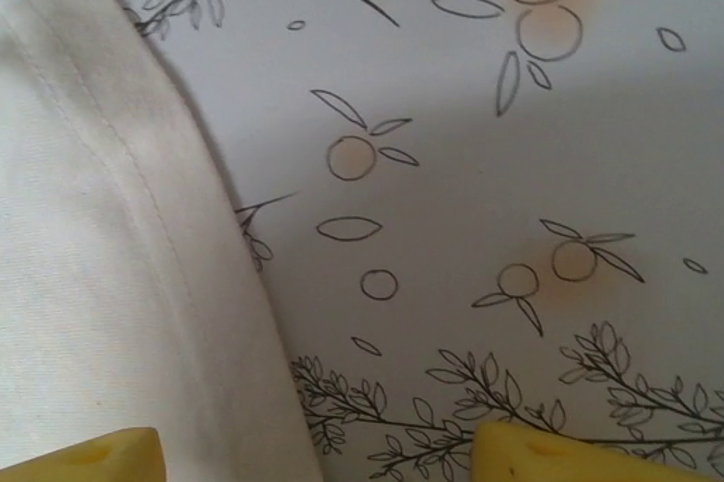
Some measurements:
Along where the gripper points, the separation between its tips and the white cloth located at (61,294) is 2.9 centimeters.
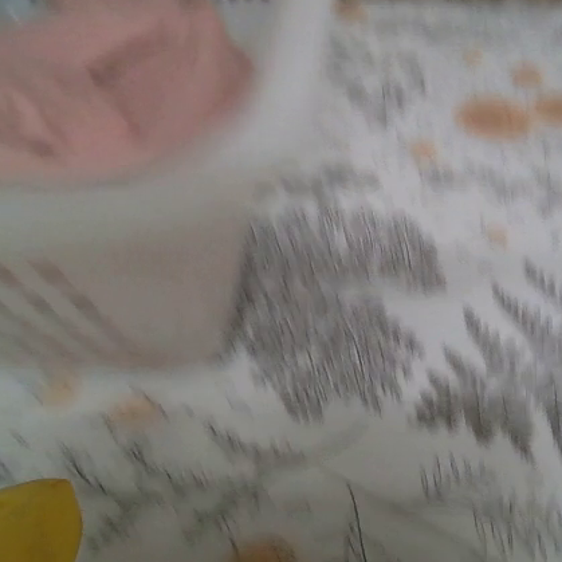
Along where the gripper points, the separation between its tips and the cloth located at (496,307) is 11.0 centimeters.
